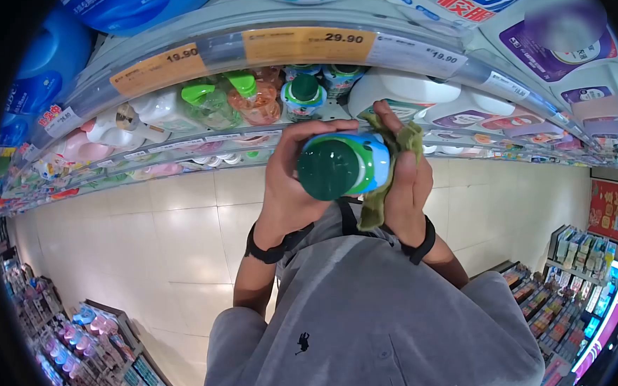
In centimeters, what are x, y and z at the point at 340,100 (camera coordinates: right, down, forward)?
(7.4, -22.2, 48.3)

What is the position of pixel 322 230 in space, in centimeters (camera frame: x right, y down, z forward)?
(2.7, 7.6, 43.1)

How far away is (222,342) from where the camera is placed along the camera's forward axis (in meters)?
0.224

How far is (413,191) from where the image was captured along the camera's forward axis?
20.2cm

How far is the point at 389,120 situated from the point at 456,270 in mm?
290

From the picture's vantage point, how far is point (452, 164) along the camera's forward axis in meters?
1.611

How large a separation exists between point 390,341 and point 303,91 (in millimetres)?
378

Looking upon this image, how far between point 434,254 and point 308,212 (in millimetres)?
222

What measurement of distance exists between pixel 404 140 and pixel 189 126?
1.393 ft

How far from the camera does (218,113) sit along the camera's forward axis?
14.67 inches

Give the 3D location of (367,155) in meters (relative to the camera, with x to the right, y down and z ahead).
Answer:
(0.045, -0.029, 0.163)

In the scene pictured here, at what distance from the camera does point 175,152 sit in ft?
2.675

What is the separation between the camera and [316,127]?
184 mm

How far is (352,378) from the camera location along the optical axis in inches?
5.93

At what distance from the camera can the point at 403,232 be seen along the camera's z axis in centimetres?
24.8

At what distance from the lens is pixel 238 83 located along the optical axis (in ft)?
0.907
